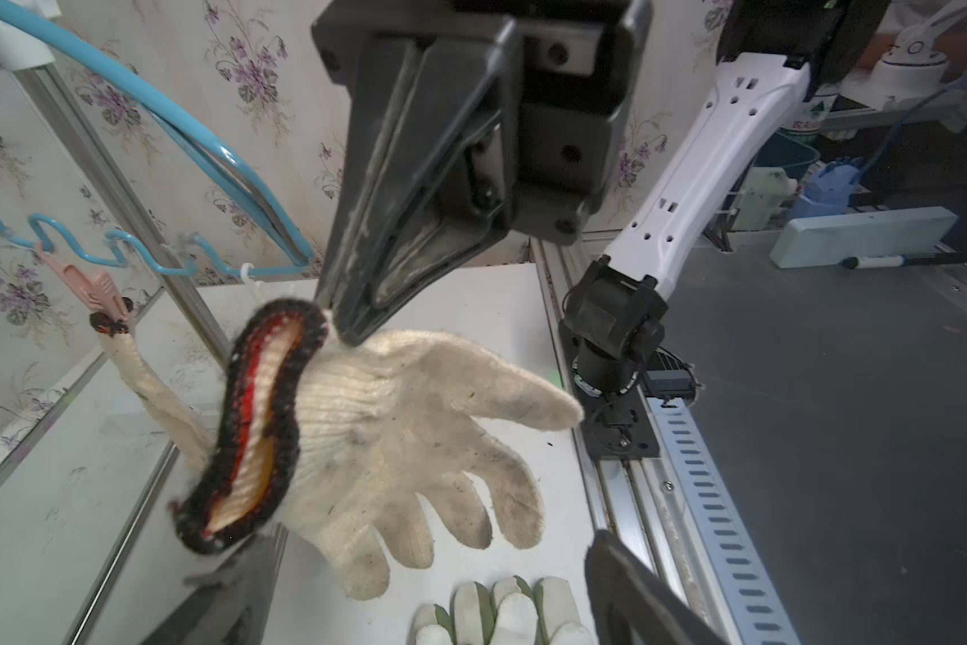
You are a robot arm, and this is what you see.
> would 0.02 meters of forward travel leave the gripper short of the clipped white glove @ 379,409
Yes
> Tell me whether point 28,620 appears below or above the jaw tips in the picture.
In the picture, point 28,620 is below the jaw tips.
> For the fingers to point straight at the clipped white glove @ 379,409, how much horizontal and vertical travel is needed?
0.018 meters left and 0.007 meters up should do it.
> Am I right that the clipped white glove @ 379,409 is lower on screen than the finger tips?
No.
